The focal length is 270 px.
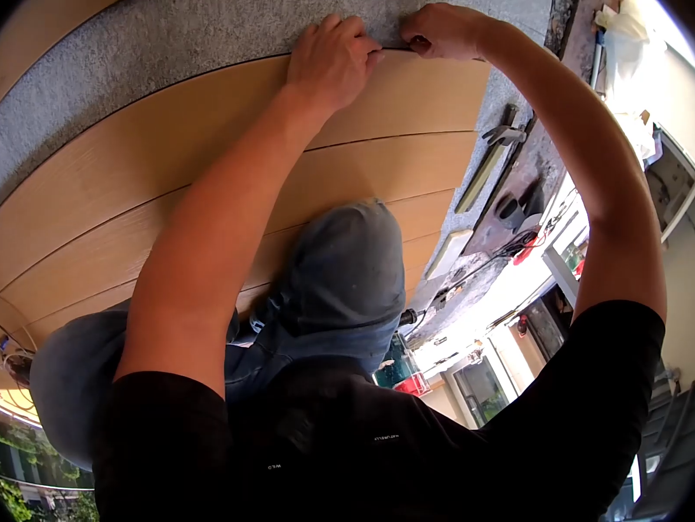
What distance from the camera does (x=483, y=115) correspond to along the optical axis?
45.5 cm

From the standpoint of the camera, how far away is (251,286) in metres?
0.572

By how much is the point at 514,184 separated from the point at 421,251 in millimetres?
438

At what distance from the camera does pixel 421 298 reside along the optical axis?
3.773ft

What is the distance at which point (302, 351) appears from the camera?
0.387m

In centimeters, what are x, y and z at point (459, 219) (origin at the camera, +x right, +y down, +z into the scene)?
(32.9, -12.3, 73.9)

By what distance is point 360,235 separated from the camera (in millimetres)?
405

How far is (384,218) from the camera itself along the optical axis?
41.3cm

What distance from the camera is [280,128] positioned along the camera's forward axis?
21.6 cm

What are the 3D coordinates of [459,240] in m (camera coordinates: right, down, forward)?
(0.356, -0.065, 0.803)

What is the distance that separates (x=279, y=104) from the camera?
223 mm

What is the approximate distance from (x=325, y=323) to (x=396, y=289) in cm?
13.2

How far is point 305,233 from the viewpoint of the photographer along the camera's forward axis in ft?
1.512

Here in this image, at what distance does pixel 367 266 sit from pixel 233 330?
29.6 centimetres

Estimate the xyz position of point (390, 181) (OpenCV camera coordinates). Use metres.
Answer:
(0.079, -0.146, 0.478)
